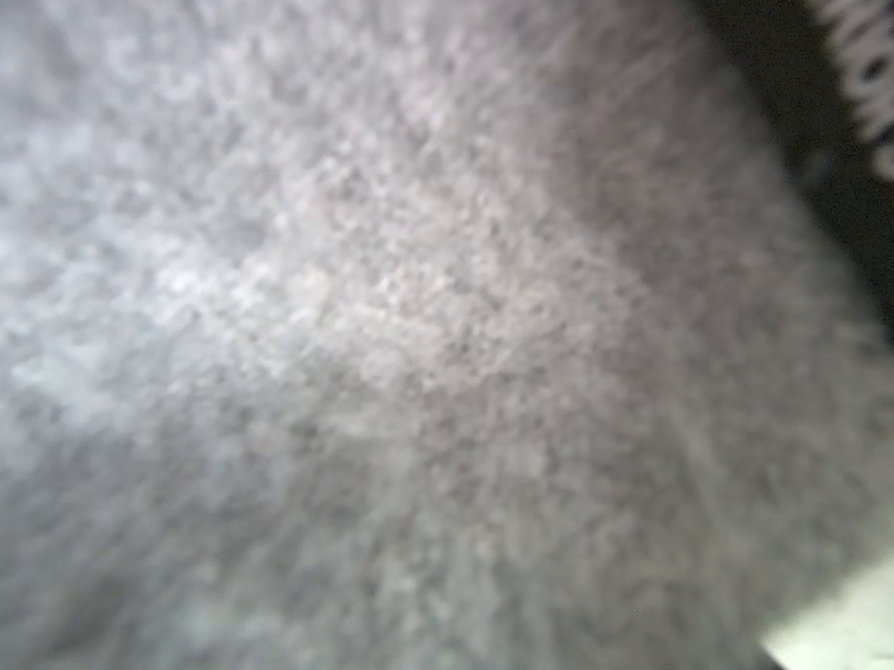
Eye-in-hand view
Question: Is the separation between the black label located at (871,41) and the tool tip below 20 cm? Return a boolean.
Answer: True

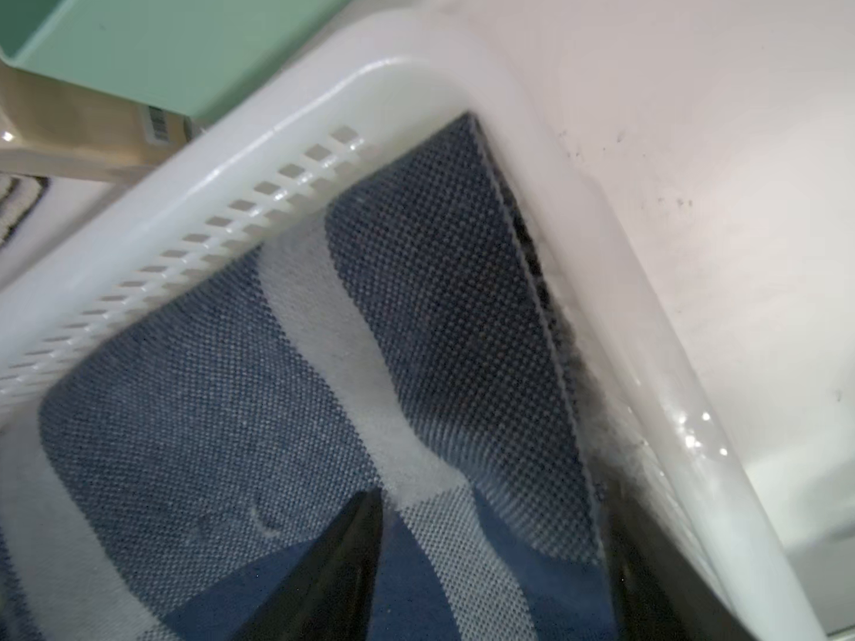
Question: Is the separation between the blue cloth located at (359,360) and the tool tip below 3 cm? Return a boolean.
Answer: False

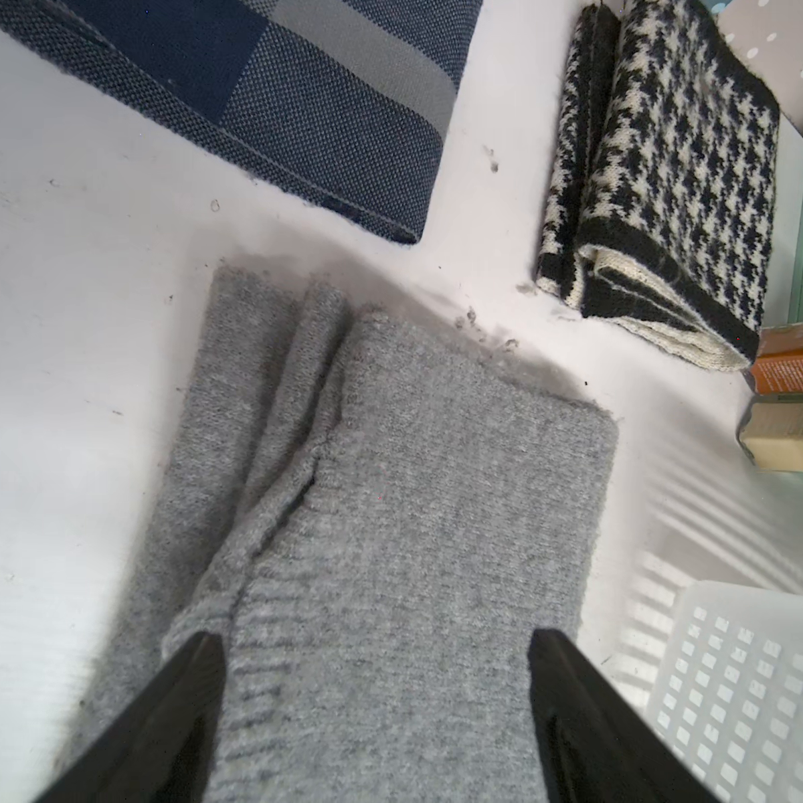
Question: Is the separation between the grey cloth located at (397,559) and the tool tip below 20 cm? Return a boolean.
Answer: True

